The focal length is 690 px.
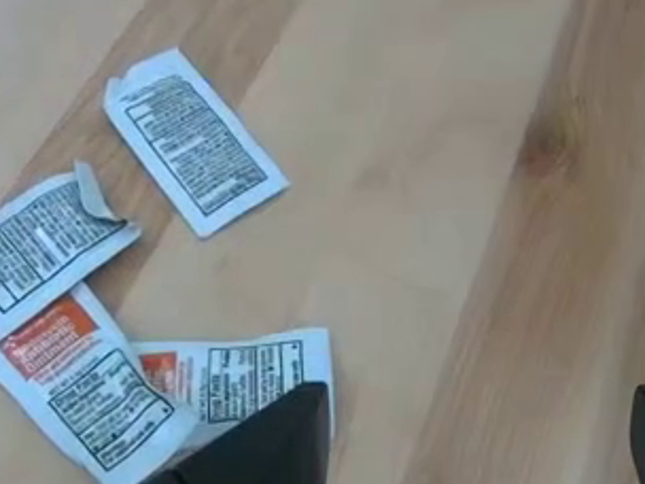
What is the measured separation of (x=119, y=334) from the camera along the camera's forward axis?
18.4 cm

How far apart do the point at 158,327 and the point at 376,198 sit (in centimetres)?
7.2

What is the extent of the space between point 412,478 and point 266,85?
0.427 ft

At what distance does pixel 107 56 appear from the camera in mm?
232

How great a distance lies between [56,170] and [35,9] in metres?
0.06

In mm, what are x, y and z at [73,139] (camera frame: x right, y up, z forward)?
(-72, 30, 217)

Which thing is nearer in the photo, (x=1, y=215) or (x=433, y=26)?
(x=1, y=215)

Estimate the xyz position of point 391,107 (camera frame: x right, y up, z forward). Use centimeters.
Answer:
(2.3, 4.3, 22.4)

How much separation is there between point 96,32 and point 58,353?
0.359 feet

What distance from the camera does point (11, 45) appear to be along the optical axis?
0.23m

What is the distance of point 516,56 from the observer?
0.23 meters

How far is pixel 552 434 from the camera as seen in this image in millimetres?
173

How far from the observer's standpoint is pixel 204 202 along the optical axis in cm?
20.4

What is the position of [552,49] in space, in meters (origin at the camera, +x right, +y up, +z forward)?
(0.081, 0.067, 0.236)

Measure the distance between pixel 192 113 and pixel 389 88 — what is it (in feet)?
0.21

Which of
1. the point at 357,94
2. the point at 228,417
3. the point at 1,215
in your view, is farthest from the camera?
the point at 357,94

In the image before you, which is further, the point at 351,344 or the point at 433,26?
the point at 433,26

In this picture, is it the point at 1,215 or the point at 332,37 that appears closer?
the point at 1,215

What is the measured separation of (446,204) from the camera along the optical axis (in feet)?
0.68

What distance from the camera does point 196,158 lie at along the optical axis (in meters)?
0.21

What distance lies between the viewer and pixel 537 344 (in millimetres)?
185

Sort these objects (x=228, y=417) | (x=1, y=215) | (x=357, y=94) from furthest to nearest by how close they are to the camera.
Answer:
1. (x=357, y=94)
2. (x=1, y=215)
3. (x=228, y=417)

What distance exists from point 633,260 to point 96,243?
6.07 inches
